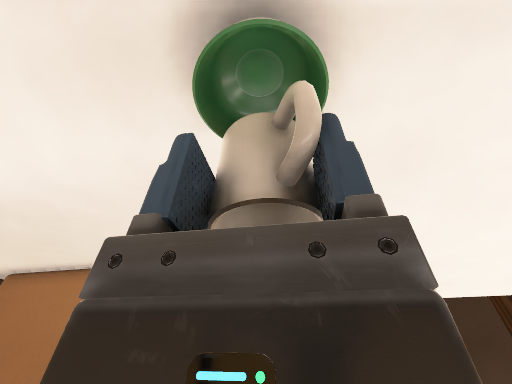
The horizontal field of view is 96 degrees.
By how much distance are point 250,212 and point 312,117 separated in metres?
0.099

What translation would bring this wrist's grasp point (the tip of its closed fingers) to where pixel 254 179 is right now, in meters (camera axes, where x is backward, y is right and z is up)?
(0.013, -0.002, -0.017)

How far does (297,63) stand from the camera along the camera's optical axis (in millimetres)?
183

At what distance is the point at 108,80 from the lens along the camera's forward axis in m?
0.206

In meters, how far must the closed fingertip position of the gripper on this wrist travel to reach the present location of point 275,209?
0.064

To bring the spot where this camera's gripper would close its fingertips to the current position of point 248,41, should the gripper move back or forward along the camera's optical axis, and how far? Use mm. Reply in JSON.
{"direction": "forward", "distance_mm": 43}

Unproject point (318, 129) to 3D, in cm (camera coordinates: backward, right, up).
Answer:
(-9.6, 2.6, 2.6)

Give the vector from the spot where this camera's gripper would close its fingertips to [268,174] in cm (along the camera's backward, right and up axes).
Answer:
(1.2, 0.5, -1.4)

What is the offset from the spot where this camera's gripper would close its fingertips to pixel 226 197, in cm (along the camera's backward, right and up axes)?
(1.2, -1.6, -2.6)

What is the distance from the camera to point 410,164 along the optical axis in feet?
0.963

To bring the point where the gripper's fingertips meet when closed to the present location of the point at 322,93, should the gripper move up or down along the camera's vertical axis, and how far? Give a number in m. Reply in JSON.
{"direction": "up", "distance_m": 0.050}

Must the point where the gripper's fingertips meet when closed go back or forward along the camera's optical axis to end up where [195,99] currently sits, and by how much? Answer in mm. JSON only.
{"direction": "forward", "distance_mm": 42}

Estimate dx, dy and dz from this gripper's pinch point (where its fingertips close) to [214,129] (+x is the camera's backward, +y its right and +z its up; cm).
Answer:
(-6.4, -3.6, 3.0)

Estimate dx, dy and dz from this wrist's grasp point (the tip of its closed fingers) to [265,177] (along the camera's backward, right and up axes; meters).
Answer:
(0.013, 0.004, -0.016)

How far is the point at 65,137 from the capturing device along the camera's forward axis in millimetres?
257

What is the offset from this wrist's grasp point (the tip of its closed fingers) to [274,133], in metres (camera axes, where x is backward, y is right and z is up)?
(-0.009, 0.010, 0.012)

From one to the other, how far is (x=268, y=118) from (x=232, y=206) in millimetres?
68

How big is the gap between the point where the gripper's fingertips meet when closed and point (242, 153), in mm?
9

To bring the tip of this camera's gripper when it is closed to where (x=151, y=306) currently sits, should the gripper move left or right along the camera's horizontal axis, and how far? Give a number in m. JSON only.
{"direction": "left", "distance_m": 0.028}

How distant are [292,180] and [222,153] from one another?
0.060 metres
